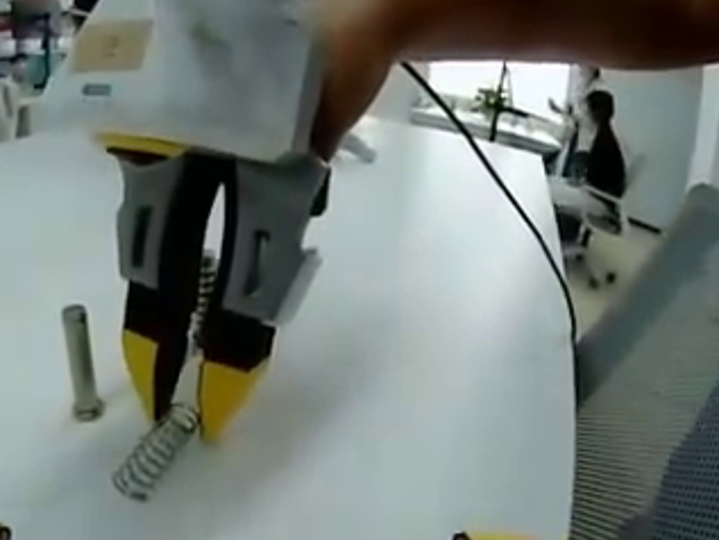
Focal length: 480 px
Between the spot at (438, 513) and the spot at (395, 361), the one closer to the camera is the spot at (438, 513).
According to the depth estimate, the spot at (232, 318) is 18.0 centimeters from the camera.
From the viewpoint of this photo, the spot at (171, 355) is 19.4 centimeters away.
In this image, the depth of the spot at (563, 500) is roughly 20.7 centimeters.
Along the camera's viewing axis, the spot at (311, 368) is 27.2 centimeters out.
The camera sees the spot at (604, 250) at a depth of 412.1 centimeters.
